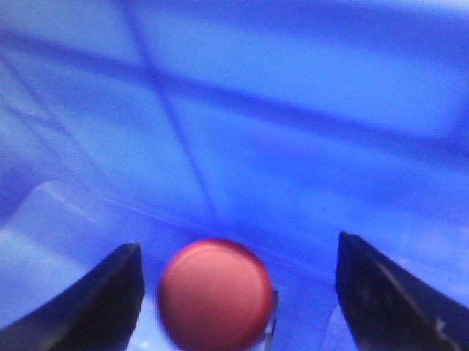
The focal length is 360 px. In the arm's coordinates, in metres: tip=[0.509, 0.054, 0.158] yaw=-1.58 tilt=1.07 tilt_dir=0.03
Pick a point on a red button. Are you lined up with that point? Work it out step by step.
Red button: at (215, 289)
Where the gripper would land if lowered vertically: (239, 265)
Gap right in the image ≈ -0.007 m
Gap up in the image ≈ -0.007 m
Image right, in the arm's axes = (cos(yaw), sin(yaw)) = (cos(-1.58), sin(-1.58)) = (-0.009, -1.000)
Image up, in the arm's axes = (-sin(yaw), cos(yaw)) = (1.000, -0.009)
Move = gap right × image right + gap up × image up = -0.007 × (-0.009, -1.000) + (-0.007) × (1.000, -0.009) = (-0.007, 0.007) m
Goal = tip + move = (0.509, 0.054) + (-0.007, 0.007) = (0.502, 0.061) m
Length of the move = √((-0.007)² + 0.007²) = 0.010 m
Lined up (within 0.02 m)? 0.010 < 0.02, so yes
